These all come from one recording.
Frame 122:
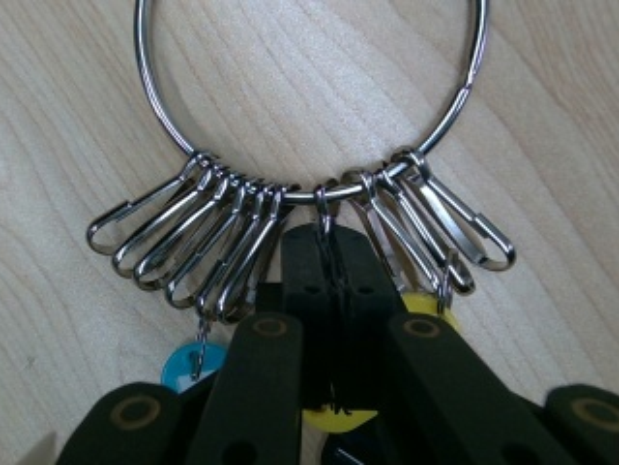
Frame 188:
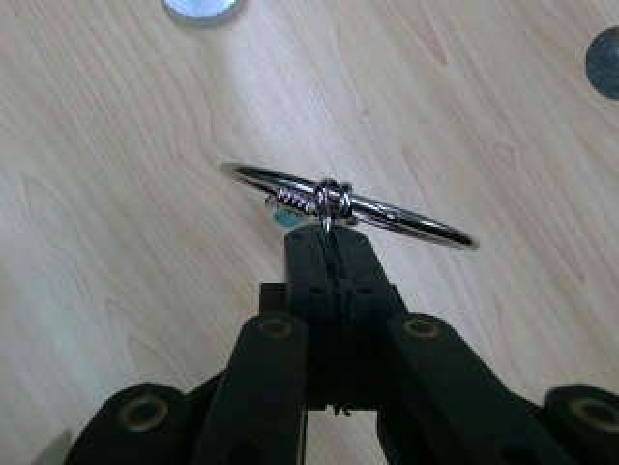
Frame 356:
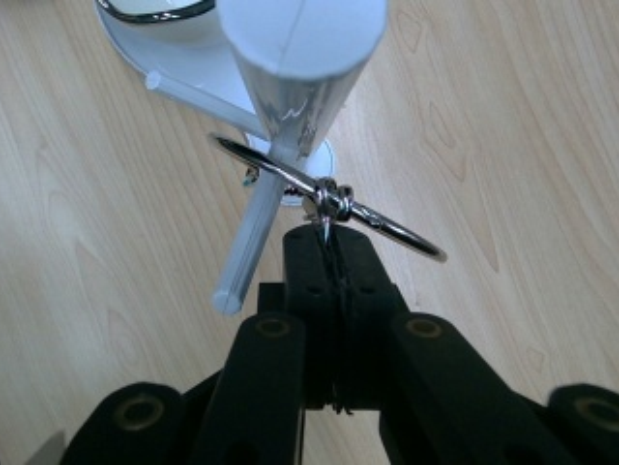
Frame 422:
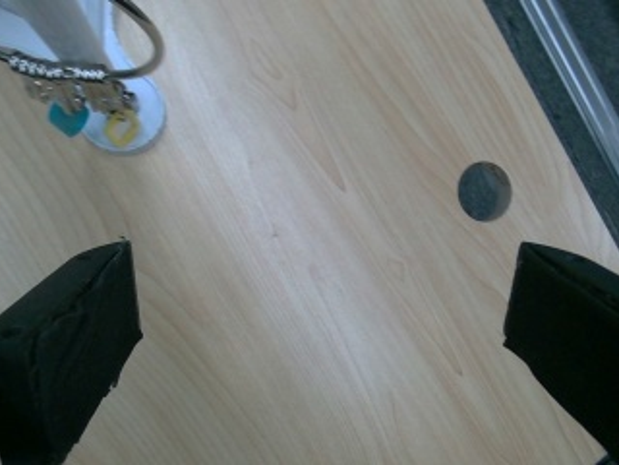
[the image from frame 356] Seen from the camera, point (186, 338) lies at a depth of 31.0 cm.
